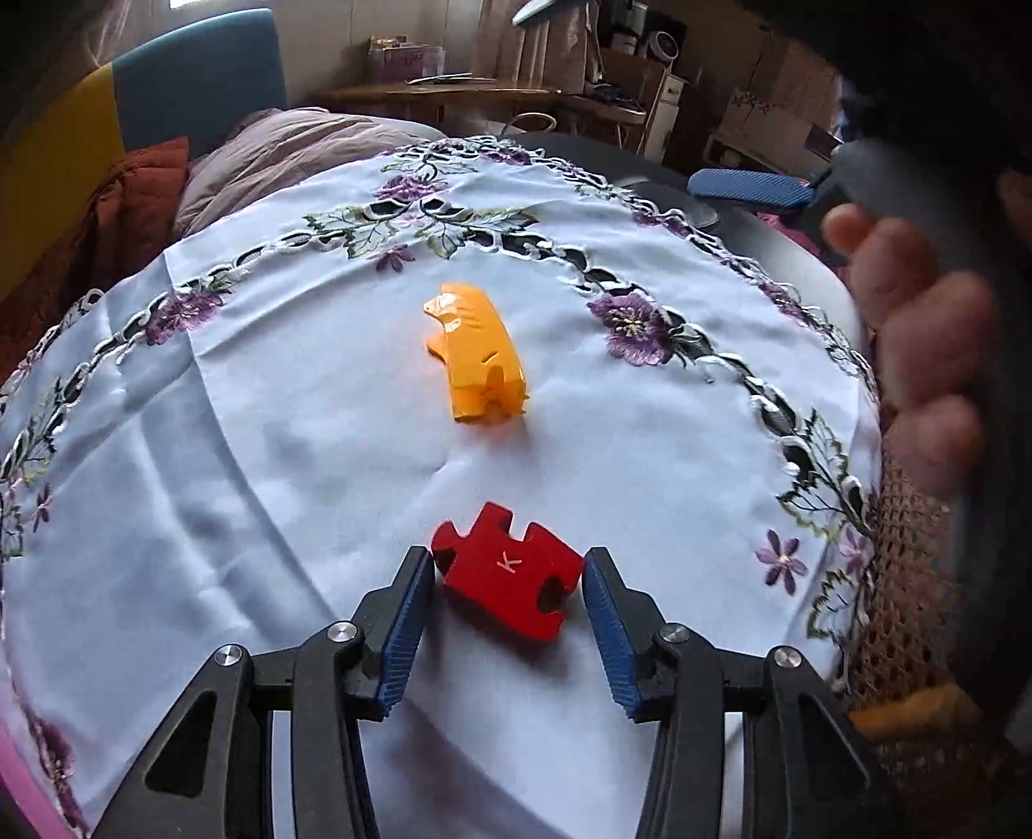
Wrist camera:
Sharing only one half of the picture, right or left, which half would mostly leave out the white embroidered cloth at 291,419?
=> right
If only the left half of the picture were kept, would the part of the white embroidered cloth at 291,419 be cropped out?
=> no
